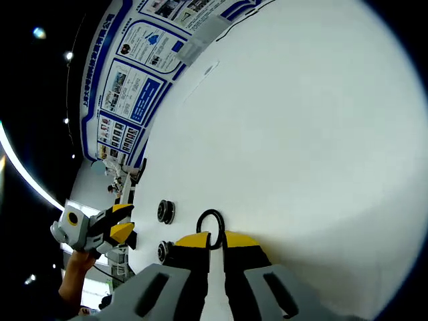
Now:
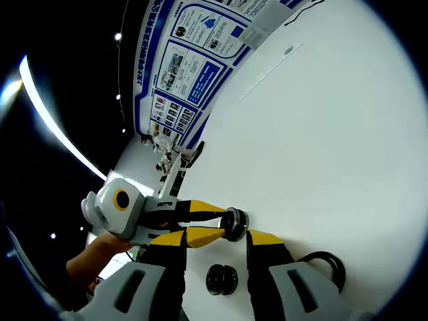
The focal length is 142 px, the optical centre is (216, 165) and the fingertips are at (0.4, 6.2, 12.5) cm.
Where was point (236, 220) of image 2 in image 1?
[165, 207]
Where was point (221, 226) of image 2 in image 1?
[158, 215]
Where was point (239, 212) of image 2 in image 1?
[167, 202]
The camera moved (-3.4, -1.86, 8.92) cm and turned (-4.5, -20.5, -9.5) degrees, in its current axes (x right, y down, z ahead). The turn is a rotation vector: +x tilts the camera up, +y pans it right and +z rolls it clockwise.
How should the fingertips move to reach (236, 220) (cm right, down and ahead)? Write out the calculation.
Match in image 1: (165, 207)
Lens distortion: small
With the camera's turn undone = (165, 207) rotated by (4.5, 20.5, 9.5) degrees = (213, 189)
Shift in y = 189 - 220 = -31 px
Pixels from centre = 189 - 165 = 24 px
Depth = (focal length × move down - pixels from centre × move ahead) / shift = (142 × (-1.86) - 24 × 8.92) / (-31) = (-264.12 - 214.08) / (-31) = -478.2 / (-31) = 15.4 cm
Right of the camera ≈ 2.3 cm
Down from the camera ≈ 6.4 cm
Offset = (right, down, depth) - fingertips = (2.3, 6.4, 15.4) - (0.4, 6.2, 12.5) = (1.9, 0.2, 2.9) cm
If I closed now, would that point be between the fingertips? no
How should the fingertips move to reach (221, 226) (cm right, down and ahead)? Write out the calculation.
Match in image 1: (158, 215)
Lens distortion: small
With the camera's turn undone = (158, 215) rotated by (4.5, 20.5, 9.5) degrees = (206, 194)
Shift in y = 194 - 226 = -32 px
Pixels from centre = 194 - 165 = 29 px
Depth = (focal length × move down - pixels from centre × move ahead) / shift = (142 × (-1.86) - 29 × 8.92) / (-32) = (-264.12 - 258.68) / (-32) = -522.8 / (-32) = 16.3 cm
Right of the camera ≈ 0.6 cm
Down from the camera ≈ 7.5 cm
Offset = (right, down, depth) - fingertips = (0.6, 7.5, 16.3) - (0.4, 6.2, 12.5) = (0.2, 1.3, 3.8) cm
If I closed now, would that point be between the fingertips? no
